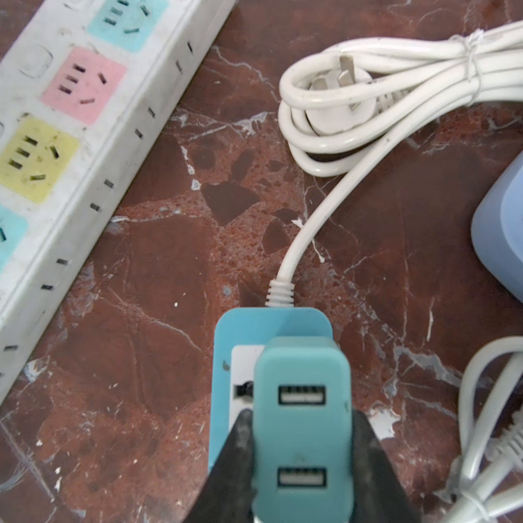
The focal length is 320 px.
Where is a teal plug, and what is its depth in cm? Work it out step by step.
Pixel: (301, 374)
Edge pixels: (253, 430), (351, 429)
Apparent size = √((351 − 253)² + (430 − 429)²) = 98 px
Real size ≈ 2.5 cm
Distance from the camera = focal length × real size ÷ apparent size = 320 × 2.5 ÷ 98 = 8.2 cm
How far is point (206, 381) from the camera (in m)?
0.16
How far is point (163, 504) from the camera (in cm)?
14.6
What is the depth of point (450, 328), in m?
0.16
